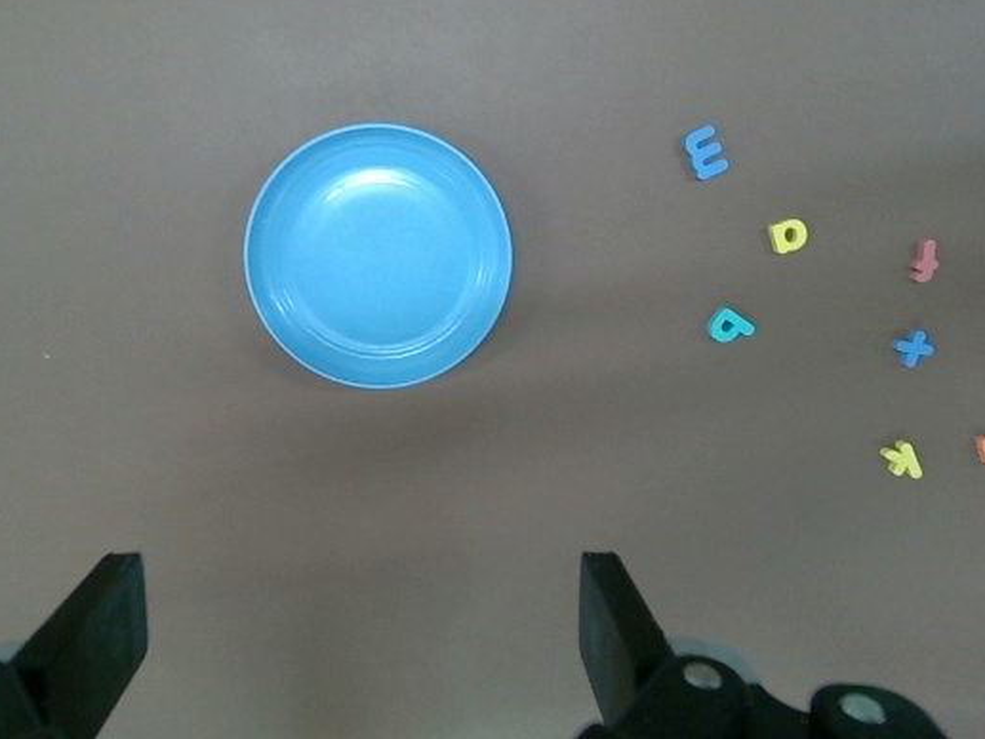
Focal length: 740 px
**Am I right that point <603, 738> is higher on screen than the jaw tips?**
No.

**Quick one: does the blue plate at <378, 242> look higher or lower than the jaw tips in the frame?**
Higher.

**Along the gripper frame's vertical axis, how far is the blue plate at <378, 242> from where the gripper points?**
Up by 6.3 centimeters.

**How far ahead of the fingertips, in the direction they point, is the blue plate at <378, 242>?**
Roughly 40.8 centimeters.

